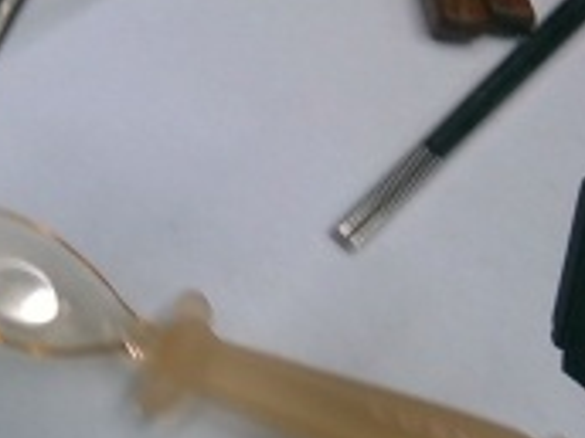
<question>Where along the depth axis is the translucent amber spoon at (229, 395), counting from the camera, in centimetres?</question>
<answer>15.0 cm</answer>
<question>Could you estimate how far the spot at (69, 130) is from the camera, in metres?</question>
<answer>0.192 m</answer>
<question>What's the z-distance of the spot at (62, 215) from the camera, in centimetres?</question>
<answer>17.6 cm</answer>
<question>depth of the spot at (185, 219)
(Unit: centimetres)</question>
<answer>18.4 cm</answer>
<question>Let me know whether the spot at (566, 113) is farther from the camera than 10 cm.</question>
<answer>Yes</answer>
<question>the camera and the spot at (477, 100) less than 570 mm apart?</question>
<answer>Yes</answer>
